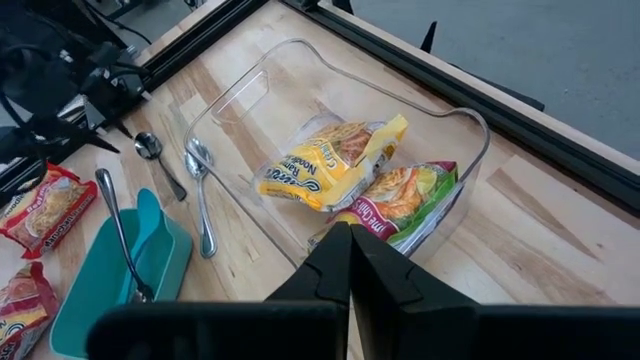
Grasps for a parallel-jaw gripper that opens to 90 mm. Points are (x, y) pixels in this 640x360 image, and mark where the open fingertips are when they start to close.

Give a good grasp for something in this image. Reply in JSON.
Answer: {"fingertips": [[177, 170], [219, 143]]}

